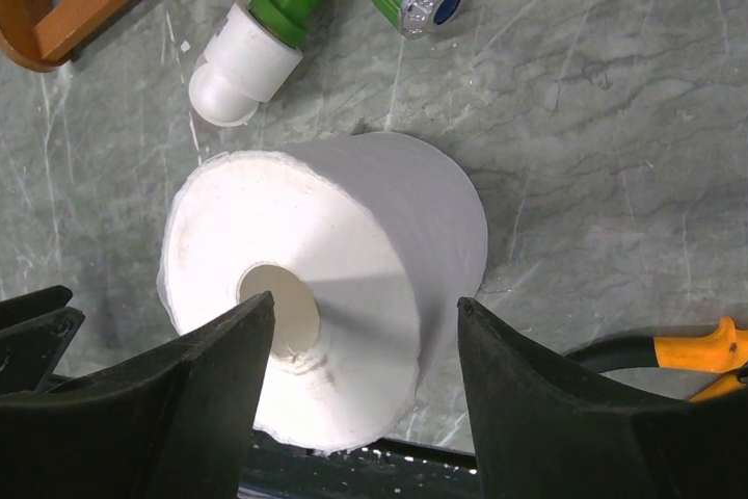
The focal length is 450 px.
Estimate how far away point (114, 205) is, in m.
0.339
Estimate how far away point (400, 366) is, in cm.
14.0
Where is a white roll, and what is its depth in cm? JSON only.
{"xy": [337, 222], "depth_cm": 13.4}
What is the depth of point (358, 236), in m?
0.133
